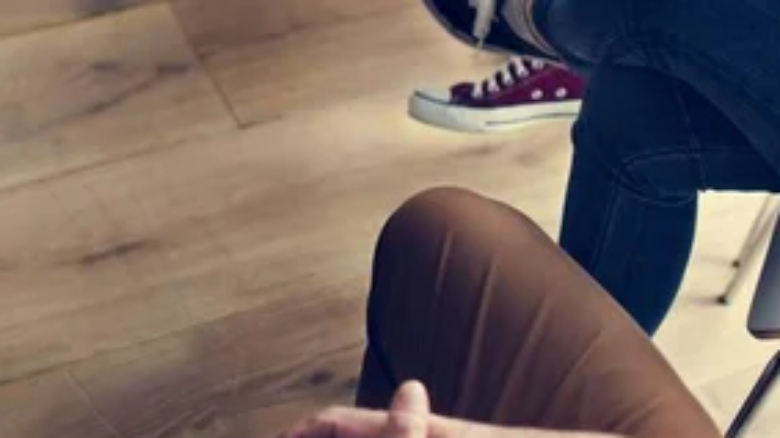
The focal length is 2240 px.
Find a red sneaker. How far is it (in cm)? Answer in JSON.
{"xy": [503, 97], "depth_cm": 288.7}
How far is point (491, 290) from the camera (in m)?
2.15
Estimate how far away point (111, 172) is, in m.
2.81
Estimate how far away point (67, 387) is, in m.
2.58
